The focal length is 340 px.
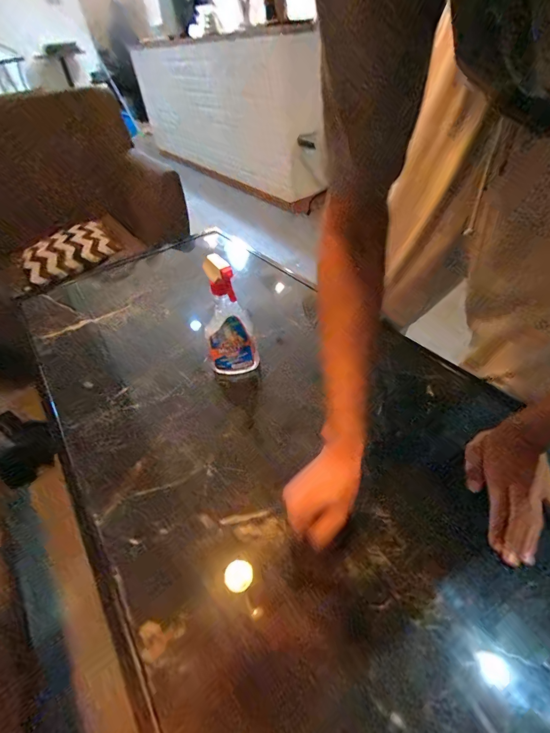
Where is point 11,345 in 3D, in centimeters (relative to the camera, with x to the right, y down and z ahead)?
(-59.2, -4.8, 75.8)

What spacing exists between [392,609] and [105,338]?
0.78 metres

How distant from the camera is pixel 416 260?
0.57m

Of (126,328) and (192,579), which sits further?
(126,328)

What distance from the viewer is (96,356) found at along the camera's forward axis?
2.650ft

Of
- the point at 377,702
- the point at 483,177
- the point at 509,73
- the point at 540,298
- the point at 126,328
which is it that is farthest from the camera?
the point at 126,328

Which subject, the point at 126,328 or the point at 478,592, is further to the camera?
the point at 126,328

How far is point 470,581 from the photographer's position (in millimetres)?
377

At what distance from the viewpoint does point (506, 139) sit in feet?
1.32

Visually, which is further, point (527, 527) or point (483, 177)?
point (483, 177)

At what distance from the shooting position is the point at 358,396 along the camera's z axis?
15.24 inches

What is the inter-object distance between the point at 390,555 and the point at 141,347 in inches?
26.94

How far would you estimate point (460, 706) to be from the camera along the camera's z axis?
312mm

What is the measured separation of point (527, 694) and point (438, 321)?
0.93m

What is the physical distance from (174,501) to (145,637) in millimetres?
150

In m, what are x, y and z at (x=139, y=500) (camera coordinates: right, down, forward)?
(-0.190, 0.189, 0.475)

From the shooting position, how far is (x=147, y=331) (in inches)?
32.16

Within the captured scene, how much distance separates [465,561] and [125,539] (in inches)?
16.39

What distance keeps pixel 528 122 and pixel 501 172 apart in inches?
2.07

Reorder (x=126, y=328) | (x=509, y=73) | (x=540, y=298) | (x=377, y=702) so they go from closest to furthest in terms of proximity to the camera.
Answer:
(x=377, y=702)
(x=509, y=73)
(x=540, y=298)
(x=126, y=328)

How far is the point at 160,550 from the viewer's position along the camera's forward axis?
431 millimetres

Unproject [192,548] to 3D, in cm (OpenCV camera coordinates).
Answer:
(-10.5, 23.4, 43.3)

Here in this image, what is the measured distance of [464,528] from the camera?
1.394 ft
